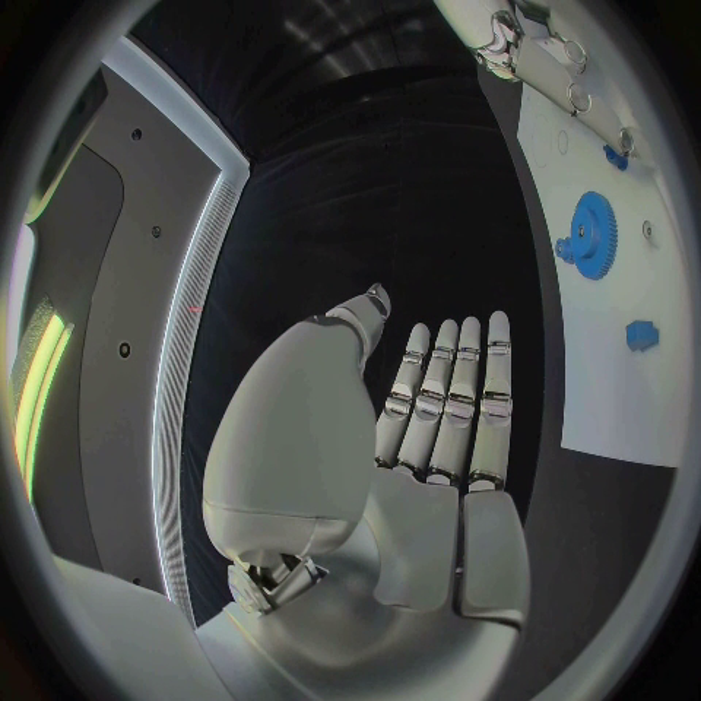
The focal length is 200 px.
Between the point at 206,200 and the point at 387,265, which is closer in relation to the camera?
the point at 387,265

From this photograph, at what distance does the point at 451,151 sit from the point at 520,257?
1.652ft

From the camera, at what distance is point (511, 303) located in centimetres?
46.6

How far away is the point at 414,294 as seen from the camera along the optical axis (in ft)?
1.936

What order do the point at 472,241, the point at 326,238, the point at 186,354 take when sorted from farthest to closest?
the point at 186,354 → the point at 326,238 → the point at 472,241

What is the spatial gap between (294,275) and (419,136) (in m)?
0.823

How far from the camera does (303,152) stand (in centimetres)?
103.5

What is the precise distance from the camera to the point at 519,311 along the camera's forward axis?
0.453 metres

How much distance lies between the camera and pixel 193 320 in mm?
1044

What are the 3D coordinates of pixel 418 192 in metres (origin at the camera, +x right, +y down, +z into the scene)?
(0.257, -0.500, 0.656)

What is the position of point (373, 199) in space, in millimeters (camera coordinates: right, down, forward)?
(83, -505, 728)

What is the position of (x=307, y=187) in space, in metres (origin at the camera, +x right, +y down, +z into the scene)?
(-0.248, -0.707, 0.914)

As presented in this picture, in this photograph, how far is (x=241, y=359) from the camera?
842mm

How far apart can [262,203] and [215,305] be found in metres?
0.608

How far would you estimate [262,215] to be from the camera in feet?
3.394

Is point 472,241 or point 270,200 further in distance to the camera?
point 270,200

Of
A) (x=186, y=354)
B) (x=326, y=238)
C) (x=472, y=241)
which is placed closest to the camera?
(x=472, y=241)

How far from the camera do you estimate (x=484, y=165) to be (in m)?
0.567

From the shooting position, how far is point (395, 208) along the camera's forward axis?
0.679 metres

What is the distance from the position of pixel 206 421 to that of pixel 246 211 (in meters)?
1.137

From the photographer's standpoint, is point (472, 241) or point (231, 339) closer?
point (472, 241)

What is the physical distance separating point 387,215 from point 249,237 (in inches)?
33.97

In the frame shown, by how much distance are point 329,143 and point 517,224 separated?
1.077m
